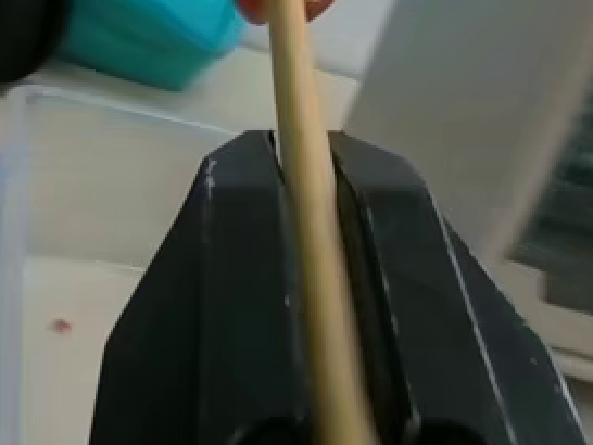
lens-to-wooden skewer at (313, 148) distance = 8.3 cm
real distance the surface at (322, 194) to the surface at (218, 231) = 1.2 cm
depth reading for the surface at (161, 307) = 6.8 cm
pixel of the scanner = no scanner in this image
